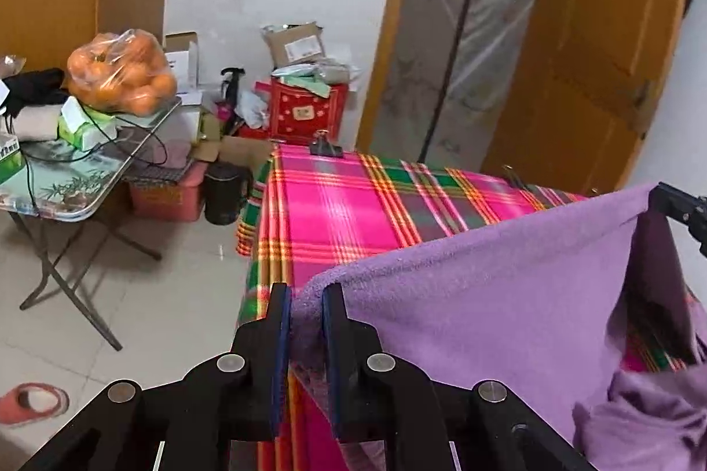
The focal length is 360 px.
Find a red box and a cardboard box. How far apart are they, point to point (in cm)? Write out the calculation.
Red box: at (297, 111), depth ≈ 132.1 cm
Cardboard box: at (297, 44), depth ≈ 130.4 cm
Gap in the image plane ≈ 27.7 cm
Depth gap = 132.1 - 130.4 = 1.7 cm
Total distance = √(gap in the image plane² + depth gap²) = √(27.7² + 1.7²) = 27.8 cm
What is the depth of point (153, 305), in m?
1.031
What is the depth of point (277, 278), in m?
0.295
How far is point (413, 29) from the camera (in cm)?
160.1
